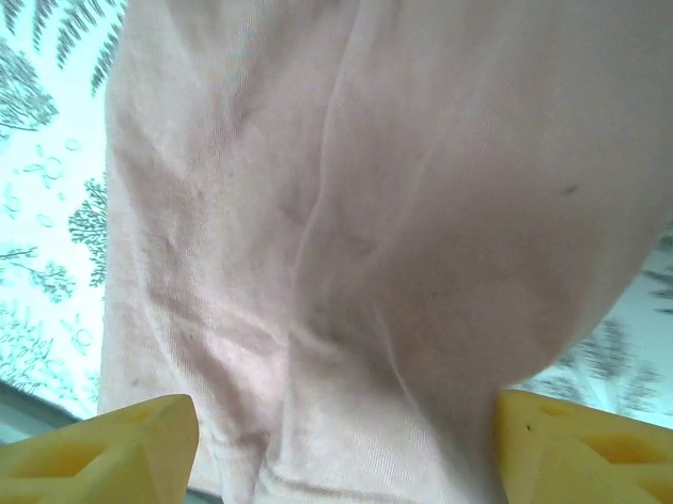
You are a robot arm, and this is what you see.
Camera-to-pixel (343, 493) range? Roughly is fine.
12 centimeters, roughly.
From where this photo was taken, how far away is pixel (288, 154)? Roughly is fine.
Depth: 15 centimeters.
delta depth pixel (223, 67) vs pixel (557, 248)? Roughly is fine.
2 centimeters, approximately.
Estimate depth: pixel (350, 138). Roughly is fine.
Roughly 14 centimeters from the viewpoint.
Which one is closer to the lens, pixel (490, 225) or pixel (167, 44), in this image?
Pixel (490, 225) is closer.
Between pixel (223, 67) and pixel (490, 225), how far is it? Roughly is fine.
Around 10 centimeters.
